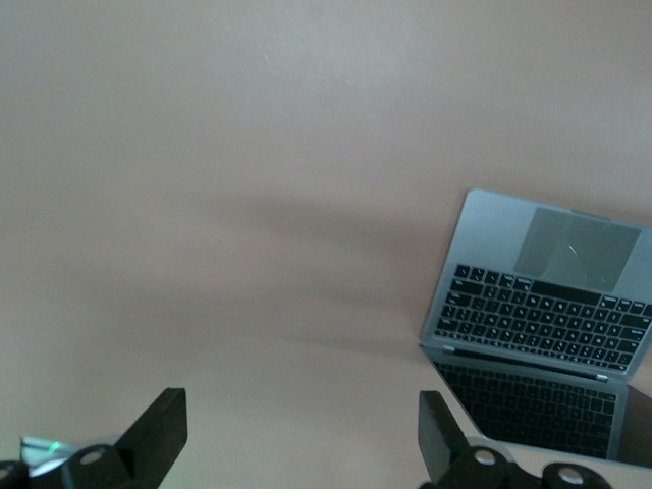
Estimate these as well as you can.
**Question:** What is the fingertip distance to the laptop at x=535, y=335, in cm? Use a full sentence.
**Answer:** Right now, the laptop at x=535, y=335 is 44.6cm from the gripper tips.

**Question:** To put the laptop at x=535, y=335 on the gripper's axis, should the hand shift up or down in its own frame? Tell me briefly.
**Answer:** It's down in the gripper's frame.

